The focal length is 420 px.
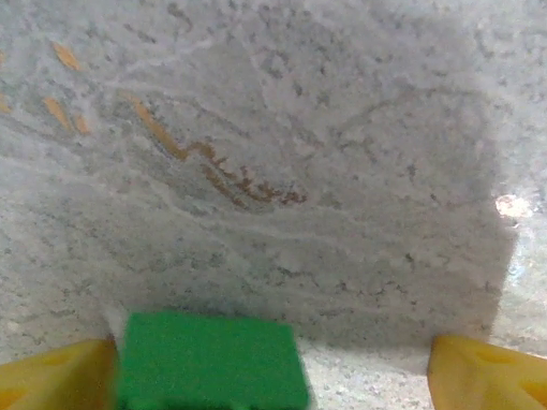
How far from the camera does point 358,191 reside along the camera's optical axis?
0.076 meters

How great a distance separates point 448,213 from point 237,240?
1.55 inches

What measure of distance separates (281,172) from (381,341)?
4.5 cm

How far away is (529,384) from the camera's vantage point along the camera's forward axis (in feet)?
0.229

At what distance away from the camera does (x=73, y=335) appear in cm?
9.0

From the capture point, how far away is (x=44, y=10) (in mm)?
62

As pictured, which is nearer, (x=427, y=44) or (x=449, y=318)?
(x=427, y=44)

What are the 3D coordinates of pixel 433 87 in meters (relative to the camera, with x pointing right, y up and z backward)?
(0.026, 0.019, -0.068)

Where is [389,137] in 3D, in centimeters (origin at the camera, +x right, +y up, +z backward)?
(2.0, 1.1, -7.1)

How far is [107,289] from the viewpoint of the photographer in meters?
0.085

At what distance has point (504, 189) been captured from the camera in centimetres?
7.6

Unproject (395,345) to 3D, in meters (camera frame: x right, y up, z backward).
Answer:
(0.026, -0.030, -0.092)

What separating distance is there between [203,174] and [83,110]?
0.88 inches

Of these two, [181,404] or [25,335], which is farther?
[25,335]

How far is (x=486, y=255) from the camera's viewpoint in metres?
0.082

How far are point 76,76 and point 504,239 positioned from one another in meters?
0.081

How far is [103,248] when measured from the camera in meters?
0.081

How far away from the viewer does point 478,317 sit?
0.088 m

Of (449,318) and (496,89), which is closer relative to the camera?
(496,89)

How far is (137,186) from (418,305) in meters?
0.061

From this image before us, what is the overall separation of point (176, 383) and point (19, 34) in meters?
0.062
